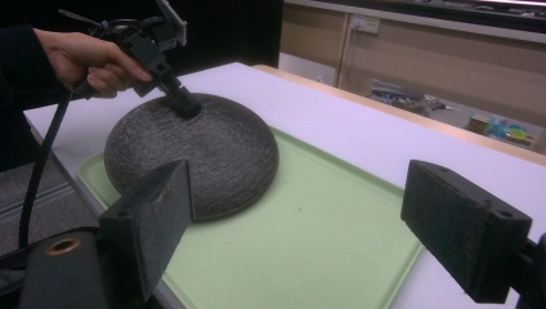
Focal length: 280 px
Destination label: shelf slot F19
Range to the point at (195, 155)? Approx. 36.9 centimetres.
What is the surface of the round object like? Rippled and streaky, dark grey
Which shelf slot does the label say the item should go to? Slot F19
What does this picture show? It shows a hand-held black device gripping a dark round dish-like object above a green tray on a white table.
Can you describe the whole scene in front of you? A person's hand is using a black gripping device to hold a round, dark piece by its edge over a light green tray. The tray rests on a white table, and your own black gripper jaws are at the left and right of the view. Behind the table there are wooden-toned panels and some clutter.
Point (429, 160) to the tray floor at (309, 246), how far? Approx. 26.1 centimetres.
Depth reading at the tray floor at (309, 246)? Approx. 28.2 centimetres.
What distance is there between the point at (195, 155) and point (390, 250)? Approx. 25.7 centimetres.
